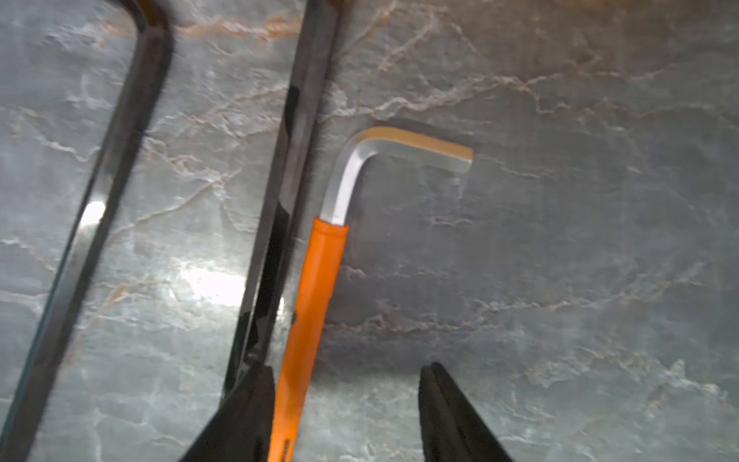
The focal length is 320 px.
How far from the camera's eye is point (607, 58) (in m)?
0.103

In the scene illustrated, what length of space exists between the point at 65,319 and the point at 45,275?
1.6 centimetres

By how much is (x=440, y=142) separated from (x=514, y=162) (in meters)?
0.024

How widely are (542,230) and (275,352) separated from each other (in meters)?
0.098

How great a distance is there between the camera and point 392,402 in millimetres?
121

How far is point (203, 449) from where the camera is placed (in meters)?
0.066

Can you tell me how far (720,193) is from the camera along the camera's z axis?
0.371 ft

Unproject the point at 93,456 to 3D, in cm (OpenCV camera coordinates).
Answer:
(-10.5, 7.9, 12.0)

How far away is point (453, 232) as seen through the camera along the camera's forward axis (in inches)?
4.36

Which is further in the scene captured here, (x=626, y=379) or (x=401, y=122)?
(x=626, y=379)

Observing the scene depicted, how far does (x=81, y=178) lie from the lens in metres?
0.101

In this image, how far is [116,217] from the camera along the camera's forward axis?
10.4cm

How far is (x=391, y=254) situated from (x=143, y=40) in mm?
102

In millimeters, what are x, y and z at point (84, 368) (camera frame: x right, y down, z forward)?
(-104, 47, 114)

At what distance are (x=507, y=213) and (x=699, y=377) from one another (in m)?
0.085

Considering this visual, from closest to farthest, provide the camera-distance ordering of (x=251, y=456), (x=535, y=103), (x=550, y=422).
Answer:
(x=251, y=456) < (x=535, y=103) < (x=550, y=422)

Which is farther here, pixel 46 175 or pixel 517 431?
pixel 517 431

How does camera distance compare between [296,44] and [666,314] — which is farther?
[666,314]

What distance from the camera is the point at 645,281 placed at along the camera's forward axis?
0.117 metres

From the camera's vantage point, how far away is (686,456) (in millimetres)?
130

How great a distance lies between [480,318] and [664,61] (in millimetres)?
94

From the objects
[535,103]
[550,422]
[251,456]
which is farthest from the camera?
[550,422]

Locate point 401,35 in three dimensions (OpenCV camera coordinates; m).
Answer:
(0.010, -0.057, 0.098)
